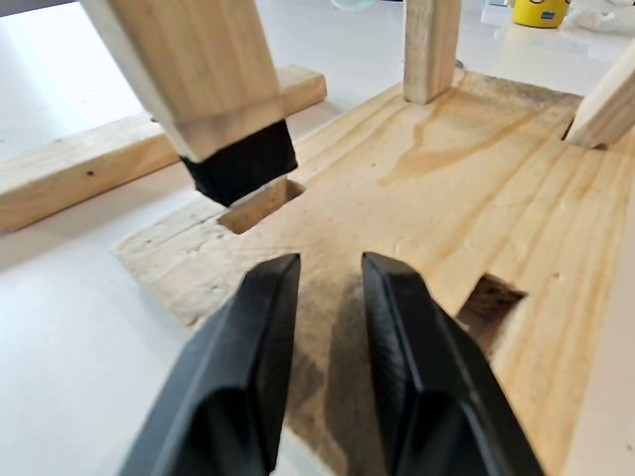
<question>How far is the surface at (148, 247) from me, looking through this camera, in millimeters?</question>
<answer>About 123 mm.</answer>
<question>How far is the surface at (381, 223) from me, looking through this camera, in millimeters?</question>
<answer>About 126 mm.</answer>
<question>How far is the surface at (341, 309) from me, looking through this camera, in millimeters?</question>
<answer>About 99 mm.</answer>
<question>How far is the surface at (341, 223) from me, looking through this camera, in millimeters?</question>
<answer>About 127 mm.</answer>
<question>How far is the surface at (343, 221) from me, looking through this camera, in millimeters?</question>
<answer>About 128 mm.</answer>
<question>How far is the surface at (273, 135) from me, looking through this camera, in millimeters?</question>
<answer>About 122 mm.</answer>
